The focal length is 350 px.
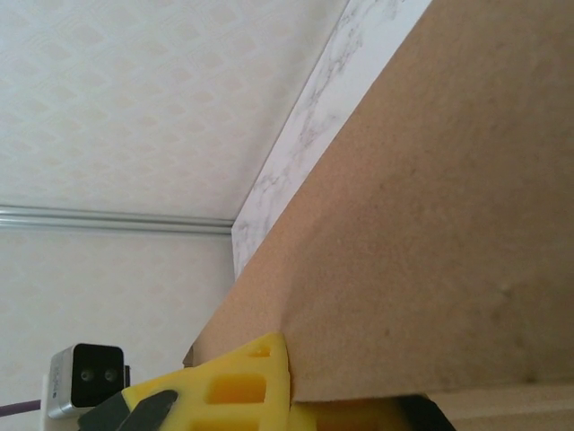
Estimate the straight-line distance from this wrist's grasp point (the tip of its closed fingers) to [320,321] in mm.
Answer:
24

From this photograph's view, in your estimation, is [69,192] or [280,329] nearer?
[280,329]

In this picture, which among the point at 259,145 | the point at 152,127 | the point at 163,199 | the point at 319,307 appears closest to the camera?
the point at 319,307

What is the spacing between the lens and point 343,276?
0.239 ft

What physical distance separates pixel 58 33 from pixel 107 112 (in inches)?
4.87

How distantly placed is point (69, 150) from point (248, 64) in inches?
12.62

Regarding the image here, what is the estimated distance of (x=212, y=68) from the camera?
0.467m

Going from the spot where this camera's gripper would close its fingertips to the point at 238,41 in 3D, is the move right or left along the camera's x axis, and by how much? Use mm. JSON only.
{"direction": "left", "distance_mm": 61}

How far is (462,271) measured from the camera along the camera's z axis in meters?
0.049

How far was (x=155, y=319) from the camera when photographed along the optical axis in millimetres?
699

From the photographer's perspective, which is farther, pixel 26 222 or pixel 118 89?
pixel 26 222

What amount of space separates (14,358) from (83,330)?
0.339 ft

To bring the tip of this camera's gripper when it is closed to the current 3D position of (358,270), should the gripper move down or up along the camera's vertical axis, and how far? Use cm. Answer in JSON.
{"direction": "up", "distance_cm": 2.6}

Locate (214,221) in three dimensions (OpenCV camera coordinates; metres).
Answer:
(-0.169, 0.007, 0.832)

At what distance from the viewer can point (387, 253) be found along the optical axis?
6.3 centimetres

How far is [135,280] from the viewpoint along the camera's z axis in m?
0.721

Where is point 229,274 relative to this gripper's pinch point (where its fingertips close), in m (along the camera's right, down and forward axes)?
(-0.131, 0.091, 0.709)

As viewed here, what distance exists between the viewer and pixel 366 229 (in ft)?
0.230

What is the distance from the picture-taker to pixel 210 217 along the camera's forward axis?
828 millimetres

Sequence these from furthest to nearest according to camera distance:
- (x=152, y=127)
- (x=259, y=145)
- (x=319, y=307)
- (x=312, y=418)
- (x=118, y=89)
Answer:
(x=259, y=145) → (x=152, y=127) → (x=118, y=89) → (x=319, y=307) → (x=312, y=418)

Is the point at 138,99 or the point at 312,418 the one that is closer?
the point at 312,418

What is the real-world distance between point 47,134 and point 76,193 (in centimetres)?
16.6

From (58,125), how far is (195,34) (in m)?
0.251

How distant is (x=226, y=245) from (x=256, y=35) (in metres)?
0.504

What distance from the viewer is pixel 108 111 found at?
0.500 m

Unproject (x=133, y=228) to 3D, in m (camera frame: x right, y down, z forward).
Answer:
(-0.329, 0.022, 0.753)

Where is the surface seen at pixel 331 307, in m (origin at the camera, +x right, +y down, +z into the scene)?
(0.009, 0.018, 0.073)
